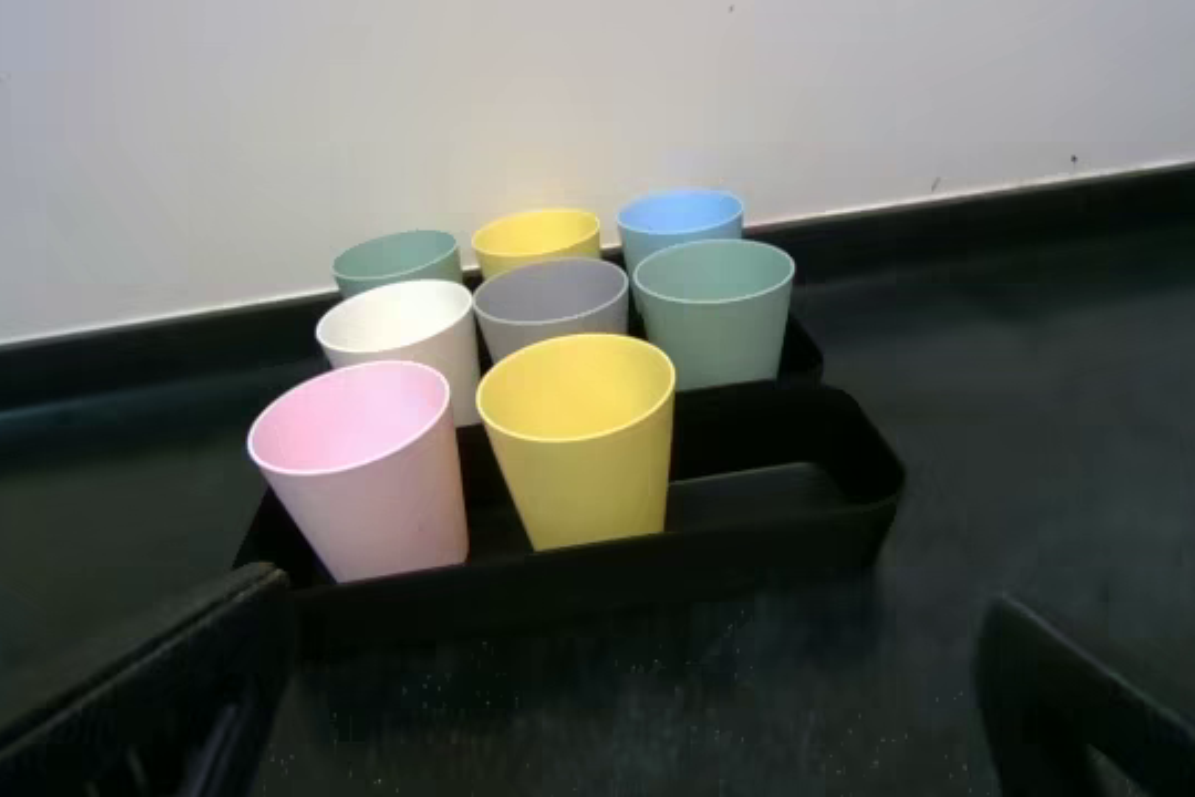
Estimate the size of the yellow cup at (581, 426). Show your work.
Physical size ≈ 8.0 cm
Edges: (568, 338), (598, 539)
Apparent size = √((598 - 568)² + (539 - 338)²) = 203 px
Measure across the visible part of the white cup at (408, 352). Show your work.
Physical size ≈ 6.4 cm
Edges: (327, 356), (475, 350)
Apparent size = √((475 - 327)² + (356 - 350)²) = 148 px
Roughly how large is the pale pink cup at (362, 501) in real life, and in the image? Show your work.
Physical size ≈ 8.5 cm
Edges: (340, 368), (375, 575)
Apparent size = √((375 - 340)² + (575 - 368)²) = 210 px
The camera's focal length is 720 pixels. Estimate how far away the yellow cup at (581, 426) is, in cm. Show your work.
Depth = focal length × physical size / apparent size = 720 × 8.0 / 203 = 28.4 cm
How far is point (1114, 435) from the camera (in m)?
0.336
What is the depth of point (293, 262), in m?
0.459
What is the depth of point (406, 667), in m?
0.273
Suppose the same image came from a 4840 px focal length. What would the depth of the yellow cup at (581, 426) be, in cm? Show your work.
Depth = focal length × physical size / apparent size = 4840 × 8.0 / 203 = 190.7 cm
